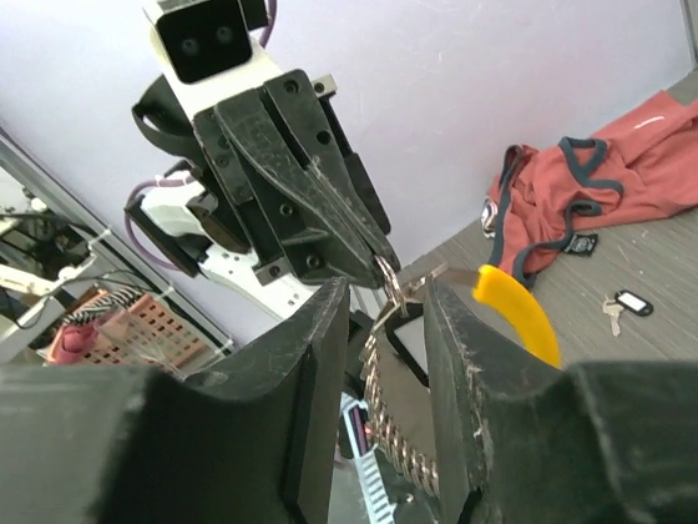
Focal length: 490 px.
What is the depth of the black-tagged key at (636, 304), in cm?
55.1
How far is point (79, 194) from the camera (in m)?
0.699
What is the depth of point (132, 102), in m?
0.669
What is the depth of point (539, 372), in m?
0.077
